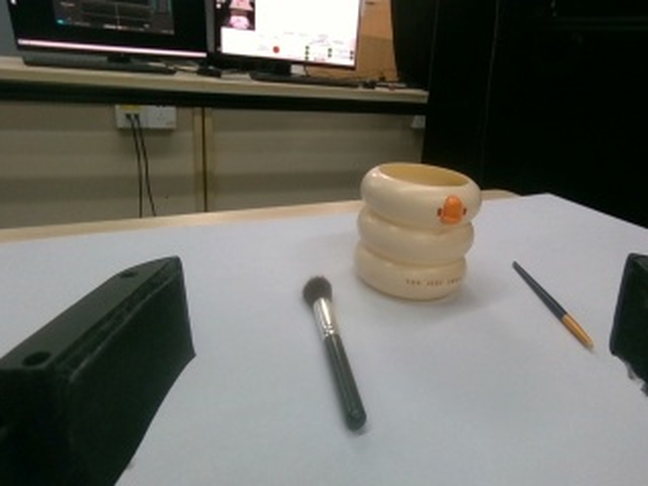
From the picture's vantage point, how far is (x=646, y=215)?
1.119 metres

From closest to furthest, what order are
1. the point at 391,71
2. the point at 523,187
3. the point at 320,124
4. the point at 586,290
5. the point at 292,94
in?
the point at 586,290, the point at 292,94, the point at 523,187, the point at 320,124, the point at 391,71

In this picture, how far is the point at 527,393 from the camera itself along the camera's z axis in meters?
0.264

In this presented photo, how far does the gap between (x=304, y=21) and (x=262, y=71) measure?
0.898 feet

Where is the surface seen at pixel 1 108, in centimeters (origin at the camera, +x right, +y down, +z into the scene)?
(-86.0, -36.0, 123.5)

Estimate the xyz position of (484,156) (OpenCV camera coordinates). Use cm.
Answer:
(60.3, -32.2, 159.7)

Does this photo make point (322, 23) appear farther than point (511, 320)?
Yes

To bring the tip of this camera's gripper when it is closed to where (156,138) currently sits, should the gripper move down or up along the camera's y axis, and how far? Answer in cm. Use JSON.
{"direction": "up", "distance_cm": 34.0}

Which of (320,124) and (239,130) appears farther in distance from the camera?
(320,124)

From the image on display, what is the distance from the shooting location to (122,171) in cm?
141.9

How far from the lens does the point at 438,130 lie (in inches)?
59.41

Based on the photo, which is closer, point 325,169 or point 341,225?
point 341,225

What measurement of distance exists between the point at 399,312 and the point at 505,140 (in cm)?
142.1

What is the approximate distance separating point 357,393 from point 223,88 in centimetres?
104.0

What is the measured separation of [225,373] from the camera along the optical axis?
0.882 feet

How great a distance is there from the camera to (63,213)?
1.385 meters

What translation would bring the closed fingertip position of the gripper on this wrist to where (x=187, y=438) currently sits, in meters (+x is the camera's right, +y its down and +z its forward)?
(-0.086, 0.090, 0.112)

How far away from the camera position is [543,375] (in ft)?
0.924

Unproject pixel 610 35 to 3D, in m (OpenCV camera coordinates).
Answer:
(0.815, -0.591, 1.179)

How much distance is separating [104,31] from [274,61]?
61.1 cm

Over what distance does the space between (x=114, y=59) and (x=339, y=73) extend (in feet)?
3.043

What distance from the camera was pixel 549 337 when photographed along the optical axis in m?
0.324

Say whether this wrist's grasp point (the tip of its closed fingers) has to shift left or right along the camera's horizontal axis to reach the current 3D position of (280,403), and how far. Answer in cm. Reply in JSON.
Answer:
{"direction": "left", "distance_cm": 4.2}

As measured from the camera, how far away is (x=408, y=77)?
2.166 m

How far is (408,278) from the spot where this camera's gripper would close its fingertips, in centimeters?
24.4

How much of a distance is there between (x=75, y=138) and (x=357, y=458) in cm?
139.9

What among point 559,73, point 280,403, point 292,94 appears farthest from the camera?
point 559,73
